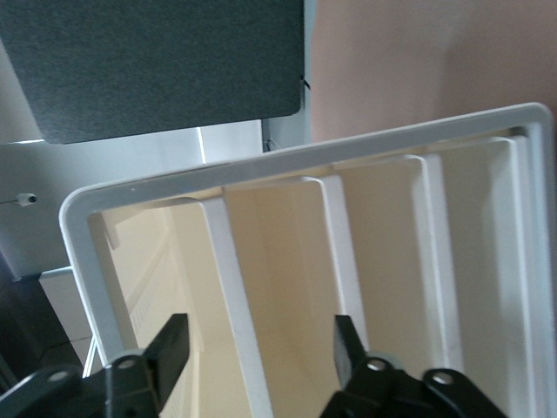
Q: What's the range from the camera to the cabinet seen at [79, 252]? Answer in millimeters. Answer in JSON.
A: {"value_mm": 159}
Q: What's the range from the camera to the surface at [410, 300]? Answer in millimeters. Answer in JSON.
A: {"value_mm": 245}
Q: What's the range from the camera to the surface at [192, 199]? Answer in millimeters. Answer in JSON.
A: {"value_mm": 172}
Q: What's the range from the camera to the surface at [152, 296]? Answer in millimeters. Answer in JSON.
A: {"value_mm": 267}
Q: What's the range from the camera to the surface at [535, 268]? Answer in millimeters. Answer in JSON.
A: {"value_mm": 233}
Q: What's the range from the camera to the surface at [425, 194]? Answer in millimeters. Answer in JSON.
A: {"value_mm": 213}
